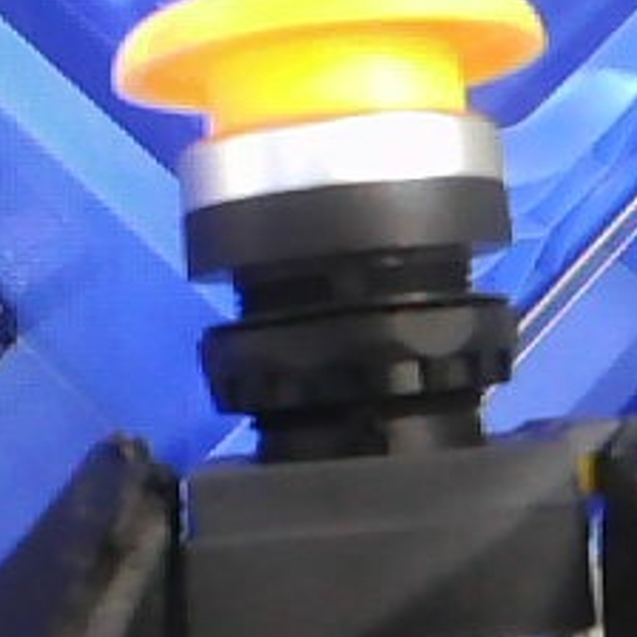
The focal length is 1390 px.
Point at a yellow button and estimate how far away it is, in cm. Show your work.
Position in the image: (328, 41)
Edge pixels: (114, 69), (541, 24)
Size in the image = √((541 − 114)² + (69 − 24)²) = 429 px
True size ≈ 3.4 cm
Depth = focal length × true size ÷ size in the image = 1390 × 3.4 ÷ 429 = 11.0 cm
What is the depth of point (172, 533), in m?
0.11
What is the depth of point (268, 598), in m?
0.11
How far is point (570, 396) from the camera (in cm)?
109.4
